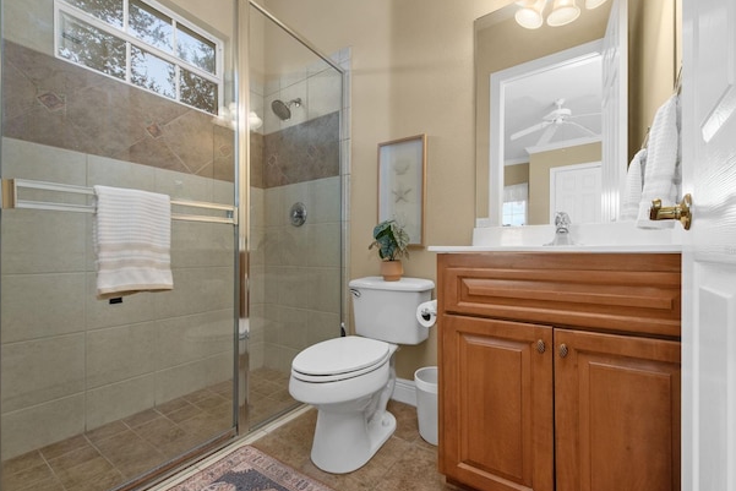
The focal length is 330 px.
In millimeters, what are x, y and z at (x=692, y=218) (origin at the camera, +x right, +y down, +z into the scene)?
(509, -42, 509)

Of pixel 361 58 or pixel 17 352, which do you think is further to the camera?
pixel 361 58

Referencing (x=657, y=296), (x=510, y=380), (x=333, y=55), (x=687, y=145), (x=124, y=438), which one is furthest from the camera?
(x=333, y=55)

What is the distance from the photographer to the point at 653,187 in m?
0.95

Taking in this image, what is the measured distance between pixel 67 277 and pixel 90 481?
80 cm

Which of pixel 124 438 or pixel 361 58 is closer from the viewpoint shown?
pixel 124 438

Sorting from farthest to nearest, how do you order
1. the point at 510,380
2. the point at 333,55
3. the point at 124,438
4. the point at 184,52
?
the point at 333,55 → the point at 184,52 → the point at 124,438 → the point at 510,380

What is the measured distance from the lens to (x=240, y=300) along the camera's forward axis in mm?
1697

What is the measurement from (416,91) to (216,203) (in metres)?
1.22

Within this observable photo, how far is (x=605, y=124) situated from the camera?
131 centimetres

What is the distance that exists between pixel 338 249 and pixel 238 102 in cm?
98

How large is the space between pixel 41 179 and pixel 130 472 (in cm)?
116

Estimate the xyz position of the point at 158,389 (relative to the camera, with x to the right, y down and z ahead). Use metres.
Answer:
(-1.06, 0.74, 1.71)

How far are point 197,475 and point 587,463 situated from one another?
1.35m

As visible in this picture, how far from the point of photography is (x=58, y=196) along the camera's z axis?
4.24ft

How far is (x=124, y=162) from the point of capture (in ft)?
5.23

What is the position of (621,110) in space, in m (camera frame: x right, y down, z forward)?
(0.95, -0.51, 1.23)

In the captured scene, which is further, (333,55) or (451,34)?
(333,55)

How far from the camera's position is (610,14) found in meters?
1.32

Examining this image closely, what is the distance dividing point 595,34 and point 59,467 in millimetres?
2718

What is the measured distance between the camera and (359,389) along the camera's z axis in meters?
1.24

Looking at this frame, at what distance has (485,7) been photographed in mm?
1619

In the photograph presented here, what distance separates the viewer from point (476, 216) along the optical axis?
5.37 feet
